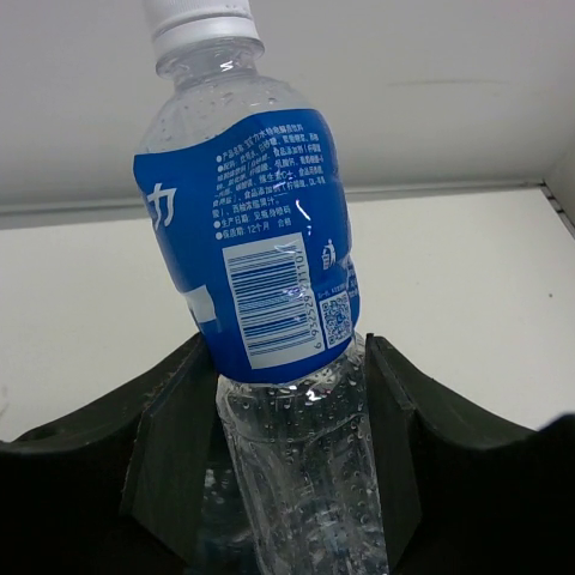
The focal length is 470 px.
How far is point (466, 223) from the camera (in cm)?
67.6
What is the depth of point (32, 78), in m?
0.46
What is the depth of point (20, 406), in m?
0.43
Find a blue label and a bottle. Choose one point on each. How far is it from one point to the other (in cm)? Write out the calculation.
Blue label: at (246, 204), depth ≈ 11.8 cm
Bottle: at (235, 164), depth ≈ 11.8 cm
Gap in the image plane ≈ 1.0 cm
Depth gap = 11.8 - 11.8 = 0.0 cm
Total distance = sqrt(gap in the image plane^2 + depth gap^2) = sqrt(1.0^2 + 0.0^2) = 1.0 cm
